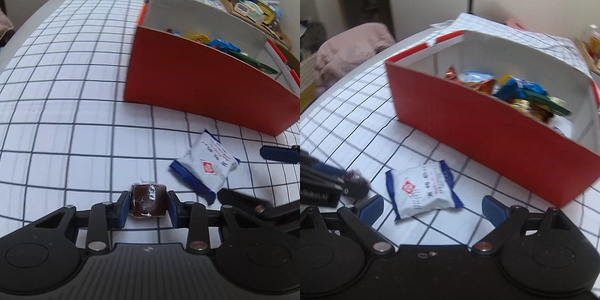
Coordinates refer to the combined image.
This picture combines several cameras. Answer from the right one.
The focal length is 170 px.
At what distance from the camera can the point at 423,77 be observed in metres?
0.171

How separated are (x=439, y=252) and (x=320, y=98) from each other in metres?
0.462

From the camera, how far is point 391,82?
0.699ft

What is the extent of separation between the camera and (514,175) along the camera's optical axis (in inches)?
7.96

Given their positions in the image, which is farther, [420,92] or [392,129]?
[392,129]

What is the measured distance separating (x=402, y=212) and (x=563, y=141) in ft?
0.569

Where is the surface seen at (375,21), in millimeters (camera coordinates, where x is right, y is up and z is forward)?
(-1305, 2412, 2297)

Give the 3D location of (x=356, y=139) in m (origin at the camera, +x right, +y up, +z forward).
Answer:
(-0.151, 0.019, 0.250)

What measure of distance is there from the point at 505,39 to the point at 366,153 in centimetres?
32.2

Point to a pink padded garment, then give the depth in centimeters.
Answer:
(352, 46), 76.7 centimeters

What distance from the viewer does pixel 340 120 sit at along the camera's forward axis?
277 millimetres

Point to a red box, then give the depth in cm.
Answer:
[483,129], 17.7 cm

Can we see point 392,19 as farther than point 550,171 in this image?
Yes

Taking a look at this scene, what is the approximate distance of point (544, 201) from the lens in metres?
0.196

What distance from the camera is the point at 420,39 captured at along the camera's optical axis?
570mm

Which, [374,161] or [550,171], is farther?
[374,161]

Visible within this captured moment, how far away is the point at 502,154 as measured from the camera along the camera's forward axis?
0.189 metres

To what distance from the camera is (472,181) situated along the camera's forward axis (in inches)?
8.40

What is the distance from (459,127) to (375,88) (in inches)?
10.06
